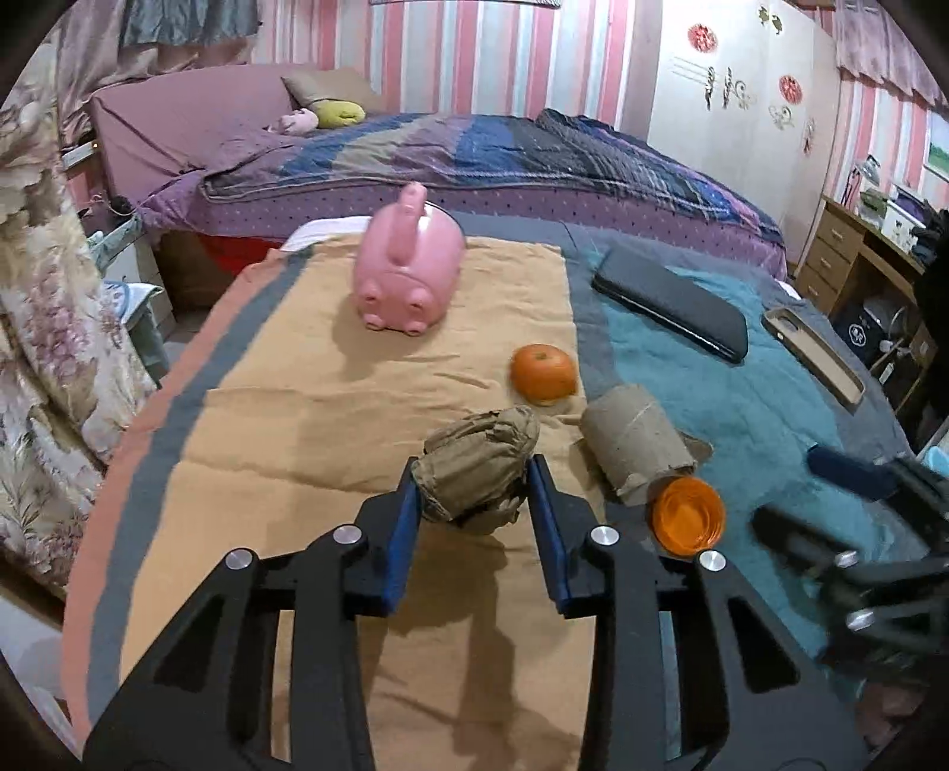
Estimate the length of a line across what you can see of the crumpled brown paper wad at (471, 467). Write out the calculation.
Real size: about 3.8 cm
Edges: (459, 528), (483, 412)
Size in pixels = sqrt((483 - 459)^2 + (528 - 412)^2) = 118 px
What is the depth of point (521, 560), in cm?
14.1
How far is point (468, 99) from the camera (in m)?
2.060
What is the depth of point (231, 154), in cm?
81.6
